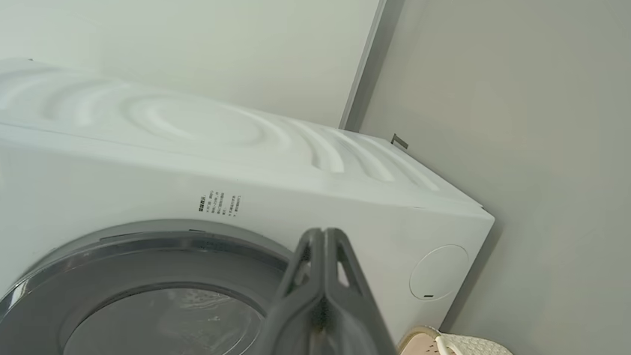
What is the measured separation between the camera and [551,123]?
509 mm

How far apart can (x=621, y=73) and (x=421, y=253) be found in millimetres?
312

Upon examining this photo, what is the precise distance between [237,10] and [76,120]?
58.0cm

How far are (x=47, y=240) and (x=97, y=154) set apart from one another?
11.6 centimetres

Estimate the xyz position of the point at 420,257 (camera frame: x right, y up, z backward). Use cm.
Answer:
(14.8, -11.2, -50.9)

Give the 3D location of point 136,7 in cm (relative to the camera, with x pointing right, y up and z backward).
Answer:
(-40.2, 37.9, -87.5)

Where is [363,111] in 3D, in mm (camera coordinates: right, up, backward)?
(138, 189, -1107)

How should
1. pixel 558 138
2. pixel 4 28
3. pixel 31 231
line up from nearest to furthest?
pixel 31 231 < pixel 558 138 < pixel 4 28

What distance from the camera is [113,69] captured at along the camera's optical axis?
2.995 feet

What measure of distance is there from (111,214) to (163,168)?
8.4 cm

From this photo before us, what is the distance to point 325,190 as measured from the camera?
1.513 ft

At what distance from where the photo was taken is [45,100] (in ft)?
1.63

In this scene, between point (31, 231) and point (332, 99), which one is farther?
point (332, 99)

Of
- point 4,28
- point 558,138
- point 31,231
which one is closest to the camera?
point 31,231

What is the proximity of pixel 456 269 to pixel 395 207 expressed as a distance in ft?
0.50

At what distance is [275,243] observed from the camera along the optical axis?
459 millimetres

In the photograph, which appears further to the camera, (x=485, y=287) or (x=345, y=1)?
(x=345, y=1)

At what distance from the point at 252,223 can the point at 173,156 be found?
124mm

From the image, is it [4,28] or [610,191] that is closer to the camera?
[610,191]

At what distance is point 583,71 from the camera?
48.4 cm

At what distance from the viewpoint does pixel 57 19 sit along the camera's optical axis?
841 mm

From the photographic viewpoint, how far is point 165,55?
3.042 ft

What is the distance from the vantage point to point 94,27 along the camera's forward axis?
868 millimetres
